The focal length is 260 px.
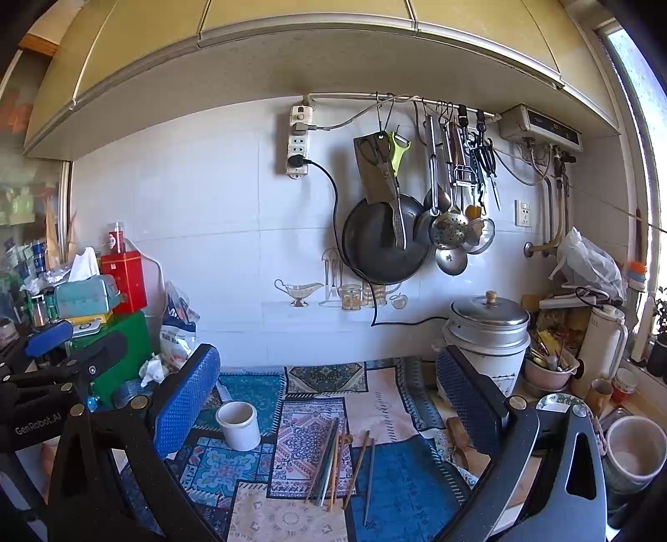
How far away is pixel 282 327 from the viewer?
735 mm

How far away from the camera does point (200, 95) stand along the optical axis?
0.503 meters

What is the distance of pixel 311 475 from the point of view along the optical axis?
41.3 centimetres

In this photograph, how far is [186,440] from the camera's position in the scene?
468 mm

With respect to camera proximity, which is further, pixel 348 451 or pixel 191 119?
pixel 191 119

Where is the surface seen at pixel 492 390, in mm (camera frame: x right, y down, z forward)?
(61, 42, 73)

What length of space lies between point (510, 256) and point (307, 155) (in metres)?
0.705

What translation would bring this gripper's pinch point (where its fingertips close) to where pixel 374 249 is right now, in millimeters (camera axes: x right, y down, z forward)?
(117, -101, 485)

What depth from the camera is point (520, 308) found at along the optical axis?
1.747 ft

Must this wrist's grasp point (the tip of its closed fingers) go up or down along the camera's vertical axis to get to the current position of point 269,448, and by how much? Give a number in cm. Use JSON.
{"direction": "down", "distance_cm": 36.1}

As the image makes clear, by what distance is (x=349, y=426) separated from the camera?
560 mm

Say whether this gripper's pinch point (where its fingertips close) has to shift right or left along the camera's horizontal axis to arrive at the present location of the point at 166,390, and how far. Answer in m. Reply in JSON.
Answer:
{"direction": "left", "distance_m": 0.056}

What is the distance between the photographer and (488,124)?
0.600 metres

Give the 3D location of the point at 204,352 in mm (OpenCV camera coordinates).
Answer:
(-51, 32, 96)

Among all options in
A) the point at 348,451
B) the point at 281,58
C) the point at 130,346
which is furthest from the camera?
the point at 130,346

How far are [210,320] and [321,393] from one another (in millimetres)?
403

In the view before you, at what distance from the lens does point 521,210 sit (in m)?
0.658

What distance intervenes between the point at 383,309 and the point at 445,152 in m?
0.465

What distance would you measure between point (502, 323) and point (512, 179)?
49.8cm

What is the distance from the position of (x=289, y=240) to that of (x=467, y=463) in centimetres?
70.1

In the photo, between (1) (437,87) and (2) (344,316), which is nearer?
(1) (437,87)

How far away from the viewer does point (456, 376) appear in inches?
3.51

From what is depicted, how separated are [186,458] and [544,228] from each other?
127.8 centimetres

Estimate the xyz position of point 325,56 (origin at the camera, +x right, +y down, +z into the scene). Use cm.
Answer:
(0.0, -45.8, 39.2)

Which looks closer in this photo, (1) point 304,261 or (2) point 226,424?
(2) point 226,424

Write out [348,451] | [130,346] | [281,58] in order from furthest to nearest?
1. [130,346]
2. [348,451]
3. [281,58]

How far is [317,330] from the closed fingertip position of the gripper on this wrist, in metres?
0.621
